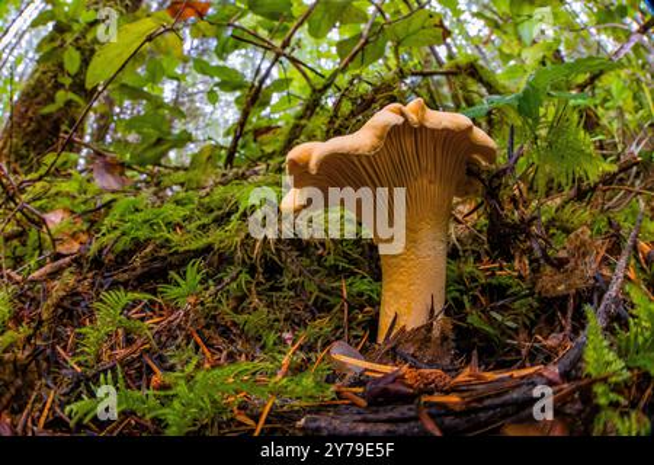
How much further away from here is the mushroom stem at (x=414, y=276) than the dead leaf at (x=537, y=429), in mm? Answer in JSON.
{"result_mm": 99}
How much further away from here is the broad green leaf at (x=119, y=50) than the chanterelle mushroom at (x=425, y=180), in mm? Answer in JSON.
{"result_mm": 85}
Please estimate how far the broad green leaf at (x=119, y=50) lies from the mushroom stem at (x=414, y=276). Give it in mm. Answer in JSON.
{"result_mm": 221}
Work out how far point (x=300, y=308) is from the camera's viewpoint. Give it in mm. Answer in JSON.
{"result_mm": 320}
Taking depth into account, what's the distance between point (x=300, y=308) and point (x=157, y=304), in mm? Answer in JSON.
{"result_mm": 72}
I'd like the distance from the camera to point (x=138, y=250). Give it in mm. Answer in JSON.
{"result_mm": 359}
